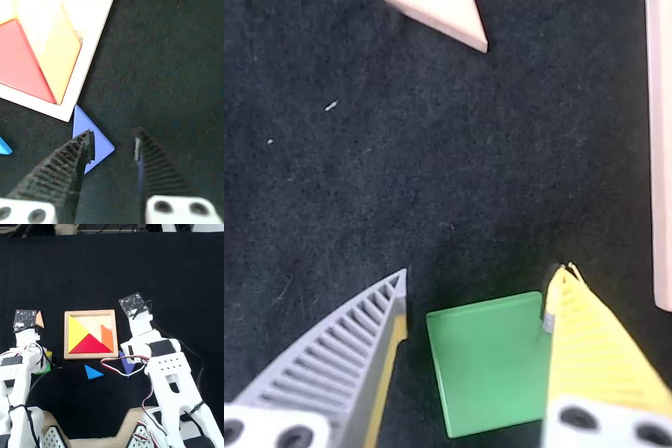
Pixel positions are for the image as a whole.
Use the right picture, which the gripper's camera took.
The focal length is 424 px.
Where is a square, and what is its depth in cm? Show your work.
Pixel: (487, 372)
Opposite edges: (481, 301), (507, 426)
Apparent span = √((507 - 481)² + (426 - 301)²) = 128 px
Real span ≈ 3.5 cm
Depth = focal length · real span / apparent span = 424 · 3.5 / 128 = 11.6 cm
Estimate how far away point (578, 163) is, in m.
0.128
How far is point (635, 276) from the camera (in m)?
0.128
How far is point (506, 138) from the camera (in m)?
0.129
